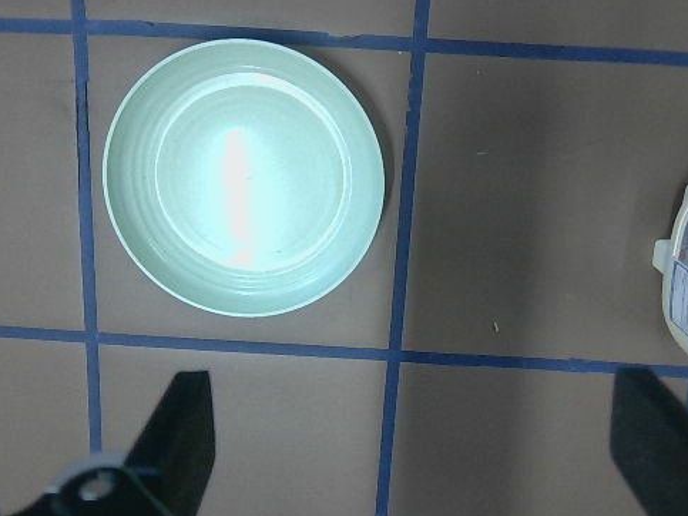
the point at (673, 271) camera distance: 0.45 m
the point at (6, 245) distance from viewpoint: 0.51 m
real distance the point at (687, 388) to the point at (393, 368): 0.23 m
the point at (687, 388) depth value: 0.51 m
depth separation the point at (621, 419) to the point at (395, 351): 0.37 m
